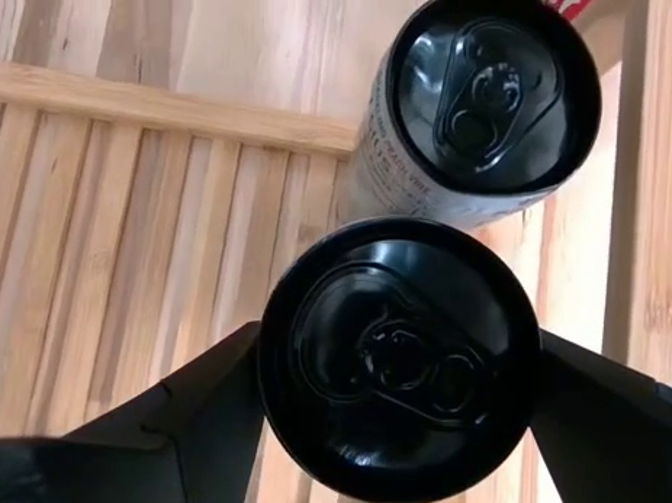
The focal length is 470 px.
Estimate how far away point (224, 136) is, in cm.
25.5
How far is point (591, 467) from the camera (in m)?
0.08
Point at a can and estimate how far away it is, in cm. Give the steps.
Pixel: (399, 342)
Opposite edges: (257, 360), (537, 360)
Apparent size = 537 − 257 = 280 px
Real size ≈ 5.6 cm
Depth = focal length × real size / apparent size = 470 × 5.6 / 280 = 9.4 cm
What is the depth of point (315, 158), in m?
0.26
